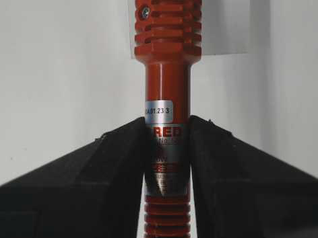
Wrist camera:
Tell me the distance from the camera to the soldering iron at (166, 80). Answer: Depth: 15.3 centimeters.
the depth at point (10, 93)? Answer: Its depth is about 22.1 centimeters.
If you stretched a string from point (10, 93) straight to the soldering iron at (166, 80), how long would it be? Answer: 10.2 centimeters
